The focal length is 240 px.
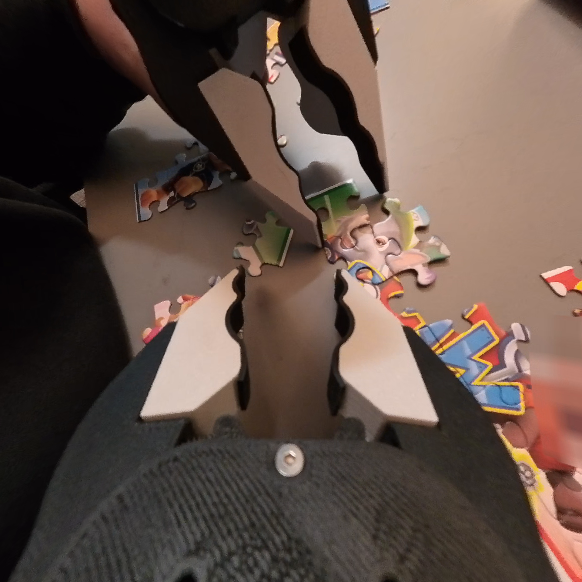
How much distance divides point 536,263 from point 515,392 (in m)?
0.071

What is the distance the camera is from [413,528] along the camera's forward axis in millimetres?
41

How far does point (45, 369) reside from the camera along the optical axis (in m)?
0.133

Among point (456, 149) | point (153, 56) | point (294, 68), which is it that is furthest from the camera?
point (456, 149)

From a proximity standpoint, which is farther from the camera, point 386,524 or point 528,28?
point 528,28

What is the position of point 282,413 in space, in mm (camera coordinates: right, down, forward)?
(-5, 72, 144)

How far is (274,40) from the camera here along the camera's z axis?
233 millimetres

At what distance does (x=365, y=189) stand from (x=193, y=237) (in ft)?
0.443

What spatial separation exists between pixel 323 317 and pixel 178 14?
146 mm

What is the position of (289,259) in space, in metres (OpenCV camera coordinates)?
(-0.001, -0.022, 0.170)

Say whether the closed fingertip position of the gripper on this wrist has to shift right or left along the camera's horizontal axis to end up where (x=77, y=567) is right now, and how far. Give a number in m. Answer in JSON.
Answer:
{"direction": "left", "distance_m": 0.033}

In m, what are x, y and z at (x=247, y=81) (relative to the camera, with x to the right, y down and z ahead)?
(-0.018, -0.089, 0.104)

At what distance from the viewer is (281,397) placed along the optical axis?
14.7cm

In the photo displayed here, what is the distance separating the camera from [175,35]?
9.1 cm

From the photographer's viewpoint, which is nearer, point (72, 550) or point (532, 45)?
point (72, 550)

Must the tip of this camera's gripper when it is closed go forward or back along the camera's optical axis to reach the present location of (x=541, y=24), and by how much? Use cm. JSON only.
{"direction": "forward", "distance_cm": 2.2}

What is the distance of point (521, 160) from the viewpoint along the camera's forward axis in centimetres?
15.3

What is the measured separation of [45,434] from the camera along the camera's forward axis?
120 millimetres

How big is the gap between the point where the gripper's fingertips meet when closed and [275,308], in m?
0.030

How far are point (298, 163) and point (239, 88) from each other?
91 mm

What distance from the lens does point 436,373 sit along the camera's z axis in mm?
72

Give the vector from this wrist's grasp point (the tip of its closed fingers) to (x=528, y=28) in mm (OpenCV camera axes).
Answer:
(172, -175, 24)

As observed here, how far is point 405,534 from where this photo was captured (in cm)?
4.1

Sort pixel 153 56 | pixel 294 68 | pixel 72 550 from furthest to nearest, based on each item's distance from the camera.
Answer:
pixel 294 68 → pixel 153 56 → pixel 72 550

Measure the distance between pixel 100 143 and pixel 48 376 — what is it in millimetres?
223

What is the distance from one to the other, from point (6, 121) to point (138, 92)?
94 millimetres
